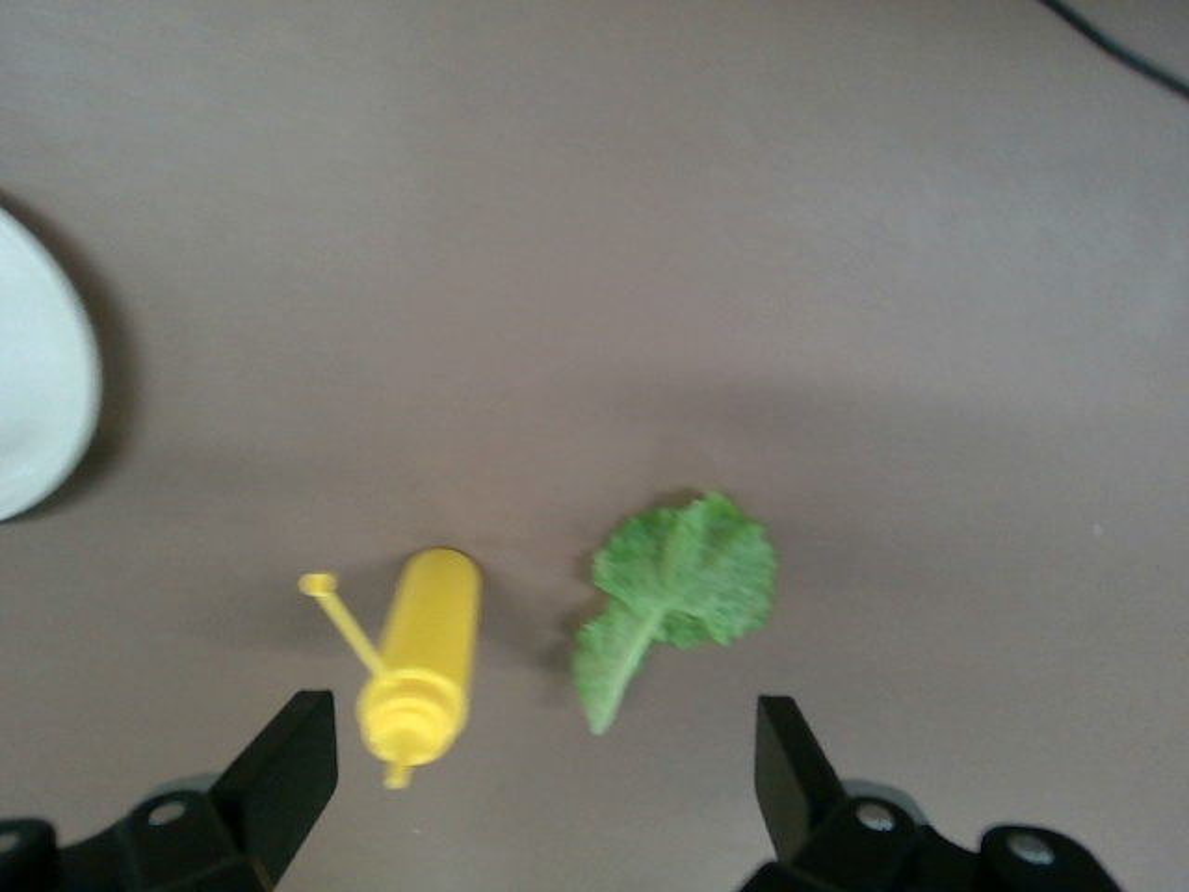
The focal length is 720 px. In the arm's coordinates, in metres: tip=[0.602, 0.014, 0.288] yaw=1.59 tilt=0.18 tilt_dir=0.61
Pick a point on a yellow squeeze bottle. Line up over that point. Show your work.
Yellow squeeze bottle: at (418, 658)
Spot straight below the gripper: (529, 426)
Offset right in the picture ≈ -0.058 m
Offset up in the picture ≈ -0.085 m
Picture right, in the arm's axes = (cos(yaw), sin(yaw)) = (cos(1.59), sin(1.59)) = (-0.019, 1.000)
Picture up, in the arm's axes = (-sin(yaw), cos(yaw)) = (-1.000, -0.019)
Move = offset right × picture right + offset up × picture up = -0.058 × (-0.019, 1.000) + (-0.085) × (-1.000, -0.019) = (0.086, -0.056) m
New position = tip + move = (0.602, 0.014) + (0.086, -0.056) = (0.688, -0.042) m
Distance to move = √(0.086² + (-0.056)²) = 0.103 m
Lined up to begin with (within 0.02 m)? 0.103 ≥ 0.02, so no
